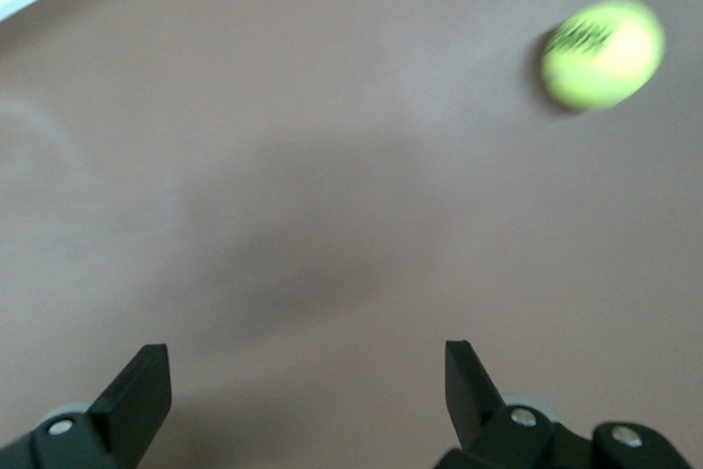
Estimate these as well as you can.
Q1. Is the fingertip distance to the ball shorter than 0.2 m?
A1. no

